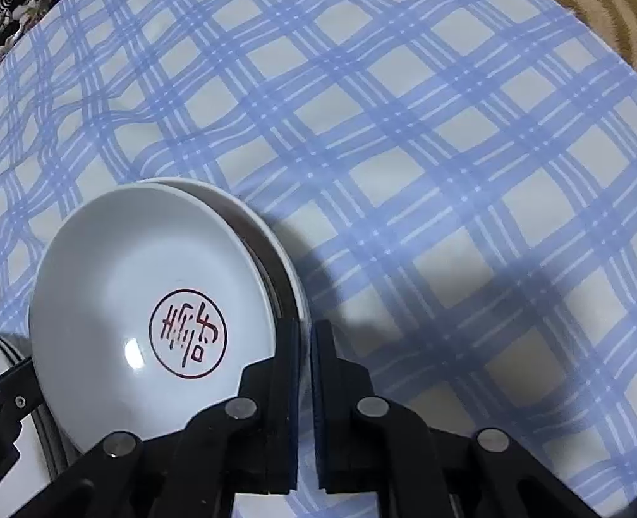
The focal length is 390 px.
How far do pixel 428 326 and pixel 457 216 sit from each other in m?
0.051

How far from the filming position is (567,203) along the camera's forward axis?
0.158 meters

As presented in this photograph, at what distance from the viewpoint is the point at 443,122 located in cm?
18.2

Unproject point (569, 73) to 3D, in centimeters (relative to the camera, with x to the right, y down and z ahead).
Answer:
(14.7, -10.2, 17.1)

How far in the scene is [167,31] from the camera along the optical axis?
9.65 inches

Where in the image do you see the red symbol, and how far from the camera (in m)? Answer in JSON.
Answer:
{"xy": [188, 333], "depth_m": 0.159}

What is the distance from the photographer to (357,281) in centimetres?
17.3

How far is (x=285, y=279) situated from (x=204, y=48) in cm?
19.0

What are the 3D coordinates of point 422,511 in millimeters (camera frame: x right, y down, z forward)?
(17, 42, 53)

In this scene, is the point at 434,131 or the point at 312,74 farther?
the point at 312,74

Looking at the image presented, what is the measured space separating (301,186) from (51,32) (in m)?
0.364

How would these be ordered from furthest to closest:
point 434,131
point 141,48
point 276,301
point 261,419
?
point 141,48, point 434,131, point 276,301, point 261,419

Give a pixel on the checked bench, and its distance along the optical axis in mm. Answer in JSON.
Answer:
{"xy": [426, 116], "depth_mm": 186}

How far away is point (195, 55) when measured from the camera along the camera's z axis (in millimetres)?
229

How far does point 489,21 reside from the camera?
0.623 feet

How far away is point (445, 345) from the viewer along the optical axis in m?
0.161

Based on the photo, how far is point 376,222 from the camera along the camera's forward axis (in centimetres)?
17.5

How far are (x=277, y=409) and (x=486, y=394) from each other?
0.111 metres

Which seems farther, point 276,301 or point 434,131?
point 434,131
